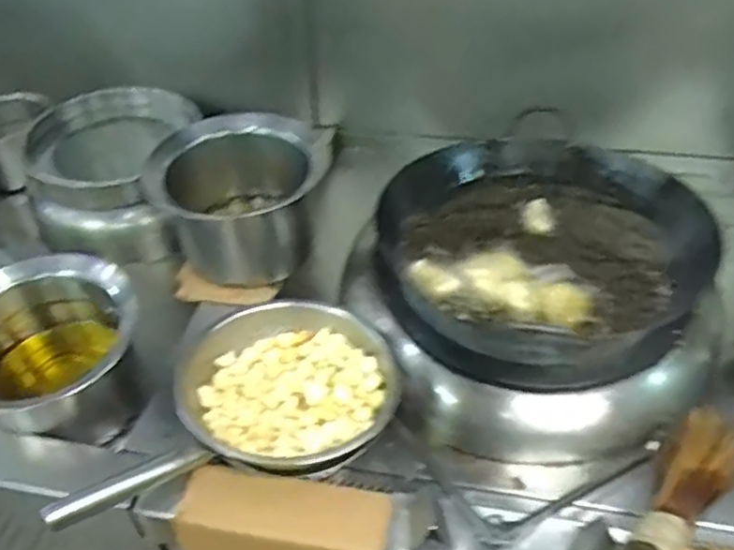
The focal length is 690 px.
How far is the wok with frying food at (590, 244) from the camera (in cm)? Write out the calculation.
Edges: (374, 250), (722, 248)
True size ≈ 48.4 cm
Size in pixels = √((722 - 374)² + (250 - 248)²) = 348 px
Distance from the camera = focal length × true size / size in pixels = 690 × 48.4 / 348 = 96.0 cm
